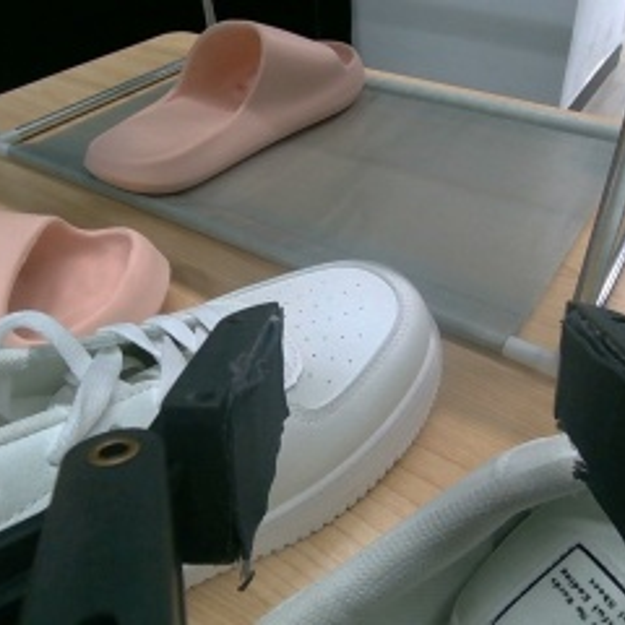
[request] What is the length of the pink slipper at x=266, y=82 at its widest or tallest, whichever is longer, in centimeters? Return JSON.
[reply] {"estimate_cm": 21.1}
[request] Which of the white insole label and the pink slipper at x=266, y=82 is the camera farther from? Return JSON.
[reply] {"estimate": "pink slipper"}
